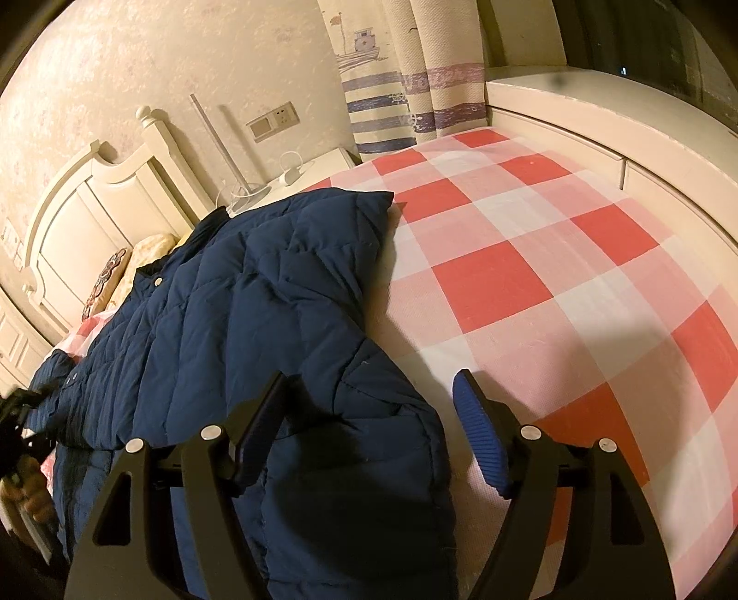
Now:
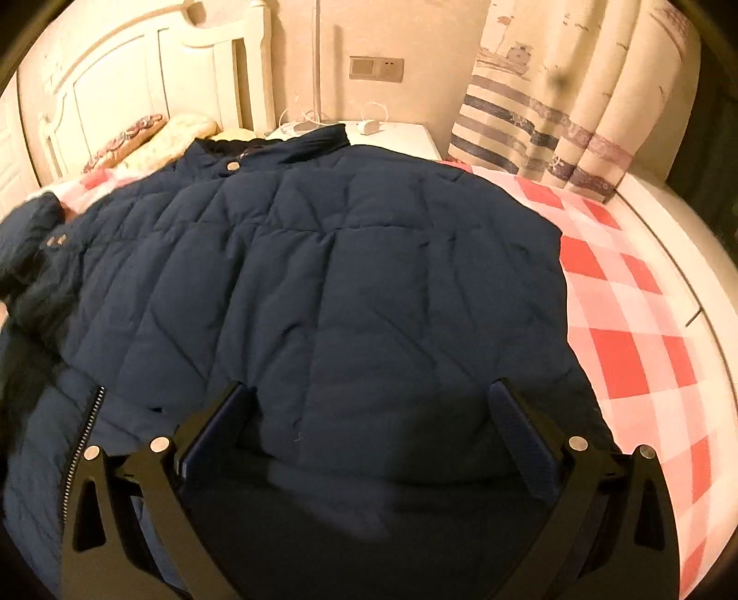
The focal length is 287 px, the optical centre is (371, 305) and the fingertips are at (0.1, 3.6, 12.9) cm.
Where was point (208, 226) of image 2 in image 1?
[139, 335]
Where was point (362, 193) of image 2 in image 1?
[202, 268]
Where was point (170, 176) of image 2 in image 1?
[128, 306]
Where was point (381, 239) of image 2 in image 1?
[203, 295]
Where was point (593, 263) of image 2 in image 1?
[453, 195]
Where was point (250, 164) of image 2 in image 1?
[166, 274]
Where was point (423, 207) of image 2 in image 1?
[236, 256]
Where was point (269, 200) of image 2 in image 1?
[165, 299]
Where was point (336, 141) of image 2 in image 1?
[212, 227]
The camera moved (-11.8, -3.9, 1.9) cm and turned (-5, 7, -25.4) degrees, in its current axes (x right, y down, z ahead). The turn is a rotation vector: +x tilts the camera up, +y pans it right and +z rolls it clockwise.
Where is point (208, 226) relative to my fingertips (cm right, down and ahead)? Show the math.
In image 1: (139, 335)
Lens distortion: too large to triangulate
Depth by eye ≈ 14.4 cm
Right of the camera ≈ -9.6 cm
Down from the camera ≈ -4.7 cm
Offset = (right, down, depth) - fingertips = (-9.6, -4.7, 14.4) - (0.1, 3.6, 12.9) = (-9.7, -8.3, 1.5) cm
Is that point where the fingertips would close? no
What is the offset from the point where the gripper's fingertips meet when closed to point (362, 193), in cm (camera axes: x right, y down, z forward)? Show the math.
In image 1: (202, 268)
Lens distortion: too large to triangulate
Depth by eye ≈ 15.3 cm
Right of the camera ≈ -0.5 cm
Down from the camera ≈ -6.3 cm
Offset = (right, down, depth) - fingertips = (-0.5, -6.3, 15.3) - (0.1, 3.6, 12.9) = (-0.6, -9.9, 2.4) cm
Is that point where the fingertips would close? no
